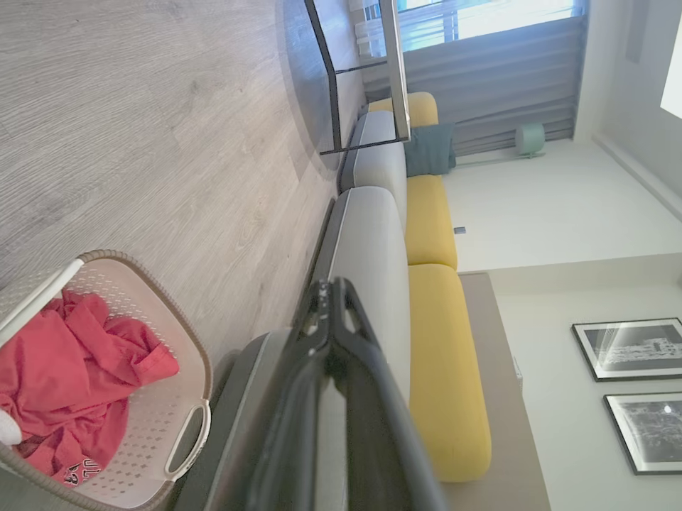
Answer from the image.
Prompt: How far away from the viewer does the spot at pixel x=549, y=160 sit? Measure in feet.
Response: 11.9 feet

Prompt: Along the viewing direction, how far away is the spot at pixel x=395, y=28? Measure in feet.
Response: 4.8 feet

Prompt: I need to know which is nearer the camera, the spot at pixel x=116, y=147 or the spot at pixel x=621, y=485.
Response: The spot at pixel x=116, y=147

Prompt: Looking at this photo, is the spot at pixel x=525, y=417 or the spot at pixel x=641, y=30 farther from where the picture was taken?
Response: The spot at pixel x=641, y=30

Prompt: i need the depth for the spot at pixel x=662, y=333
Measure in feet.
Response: 7.4 feet

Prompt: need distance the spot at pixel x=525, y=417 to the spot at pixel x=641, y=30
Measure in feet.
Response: 11.6 feet

